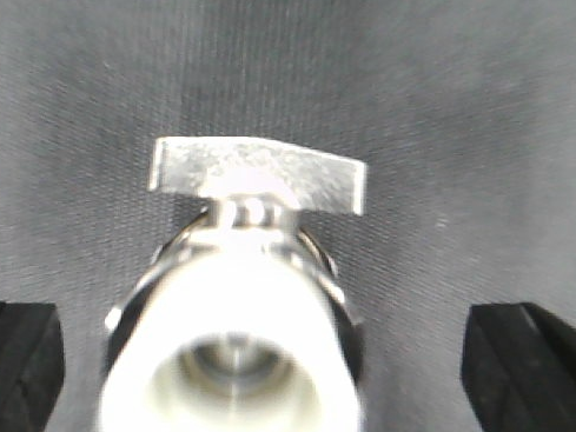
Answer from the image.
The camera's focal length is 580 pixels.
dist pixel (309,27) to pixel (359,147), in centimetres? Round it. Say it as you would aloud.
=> Four centimetres.
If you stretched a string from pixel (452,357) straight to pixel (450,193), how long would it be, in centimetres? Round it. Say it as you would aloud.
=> Five centimetres.
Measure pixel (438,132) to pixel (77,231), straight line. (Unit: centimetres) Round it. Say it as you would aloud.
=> Twelve centimetres.
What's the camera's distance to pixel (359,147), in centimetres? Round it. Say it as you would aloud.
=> Eighteen centimetres.
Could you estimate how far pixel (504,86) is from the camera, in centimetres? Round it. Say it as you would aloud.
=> Eighteen centimetres.
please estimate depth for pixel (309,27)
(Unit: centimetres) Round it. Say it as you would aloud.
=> Seventeen centimetres.
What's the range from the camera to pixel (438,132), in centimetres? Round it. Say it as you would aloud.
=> Eighteen centimetres.
